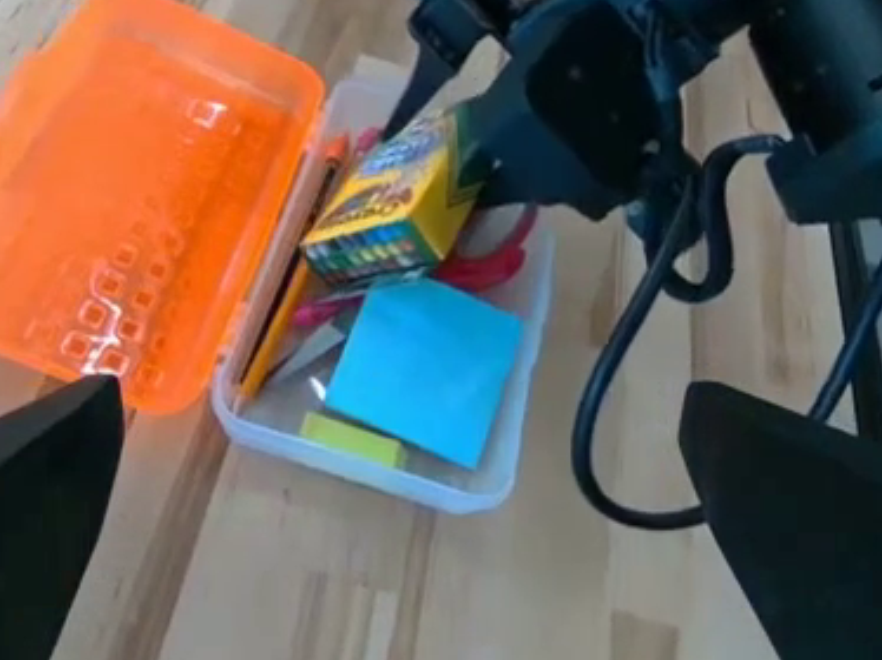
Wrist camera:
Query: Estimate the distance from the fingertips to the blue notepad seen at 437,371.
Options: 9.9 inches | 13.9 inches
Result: 9.9 inches
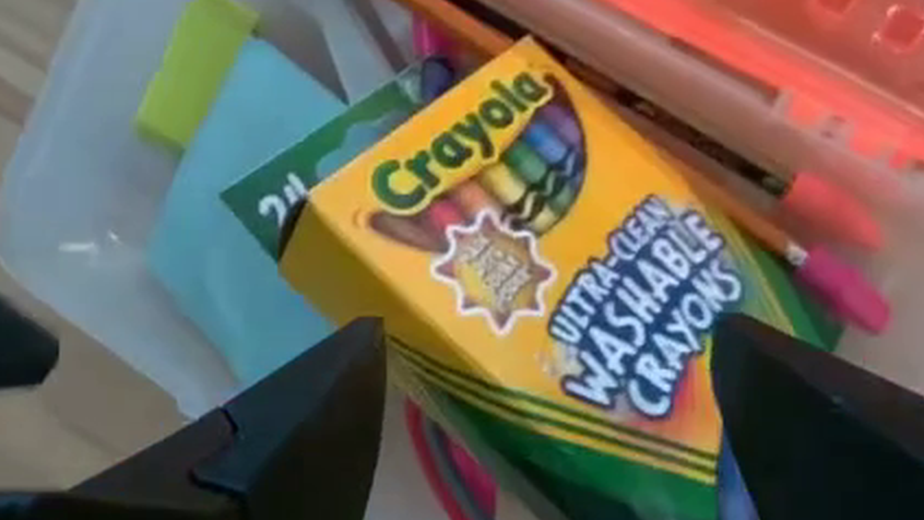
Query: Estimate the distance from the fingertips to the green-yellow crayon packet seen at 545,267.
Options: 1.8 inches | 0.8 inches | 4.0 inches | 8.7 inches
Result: 0.8 inches
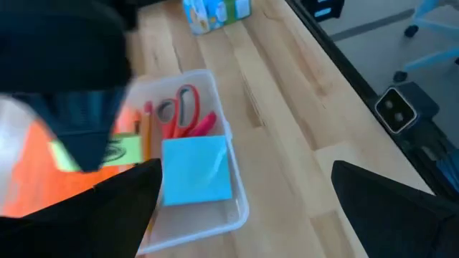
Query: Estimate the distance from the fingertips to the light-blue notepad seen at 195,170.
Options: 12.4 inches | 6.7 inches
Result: 6.7 inches
